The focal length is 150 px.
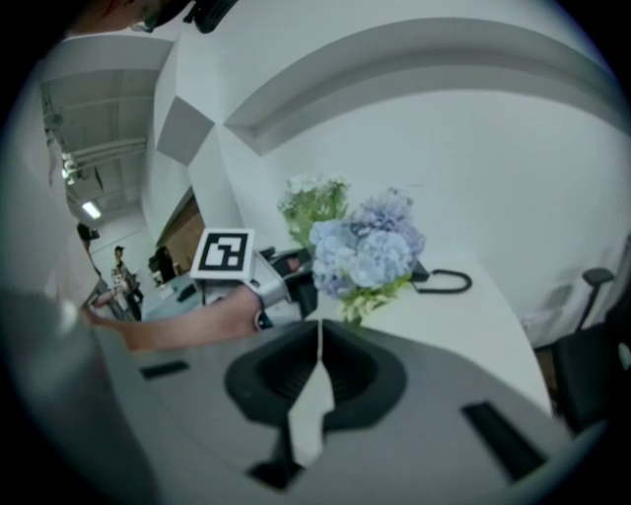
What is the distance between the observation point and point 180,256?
2094mm

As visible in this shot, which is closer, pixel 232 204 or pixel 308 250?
pixel 308 250

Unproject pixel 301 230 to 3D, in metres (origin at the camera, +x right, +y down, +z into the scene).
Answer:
(-0.031, -0.032, 0.256)

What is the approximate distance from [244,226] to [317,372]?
0.53 metres

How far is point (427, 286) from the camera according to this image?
0.38m

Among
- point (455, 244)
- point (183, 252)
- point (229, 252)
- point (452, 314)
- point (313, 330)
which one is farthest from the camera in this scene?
point (183, 252)

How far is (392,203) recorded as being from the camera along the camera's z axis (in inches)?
4.68

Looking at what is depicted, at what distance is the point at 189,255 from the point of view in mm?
1760

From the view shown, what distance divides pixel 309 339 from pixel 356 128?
56.1 cm

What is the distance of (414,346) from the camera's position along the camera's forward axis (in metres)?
0.06

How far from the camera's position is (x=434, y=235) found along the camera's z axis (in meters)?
0.42

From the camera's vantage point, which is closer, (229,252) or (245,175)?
(229,252)

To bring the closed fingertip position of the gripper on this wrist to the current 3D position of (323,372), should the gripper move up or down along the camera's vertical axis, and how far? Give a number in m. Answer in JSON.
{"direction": "down", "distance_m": 0.192}

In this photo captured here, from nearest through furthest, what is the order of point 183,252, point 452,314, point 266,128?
1. point 452,314
2. point 266,128
3. point 183,252

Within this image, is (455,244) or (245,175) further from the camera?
(245,175)

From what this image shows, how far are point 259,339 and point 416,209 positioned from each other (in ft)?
1.73

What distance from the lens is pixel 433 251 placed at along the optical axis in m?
0.44

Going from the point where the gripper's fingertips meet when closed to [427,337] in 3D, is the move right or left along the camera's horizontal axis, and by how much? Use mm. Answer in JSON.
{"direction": "right", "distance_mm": 237}

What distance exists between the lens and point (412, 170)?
382 mm

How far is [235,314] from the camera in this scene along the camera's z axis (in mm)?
139

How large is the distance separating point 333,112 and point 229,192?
0.48m

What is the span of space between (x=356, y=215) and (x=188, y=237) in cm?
214.7

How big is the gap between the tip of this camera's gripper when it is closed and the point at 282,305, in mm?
65

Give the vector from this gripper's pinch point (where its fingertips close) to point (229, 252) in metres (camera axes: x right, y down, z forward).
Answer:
(-0.091, -0.048, 0.042)

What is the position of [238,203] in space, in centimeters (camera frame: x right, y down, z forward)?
(-30.6, -17.0, 51.2)

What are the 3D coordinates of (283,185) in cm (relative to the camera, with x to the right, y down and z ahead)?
(-15.3, -27.2, 60.9)

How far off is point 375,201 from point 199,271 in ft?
0.61
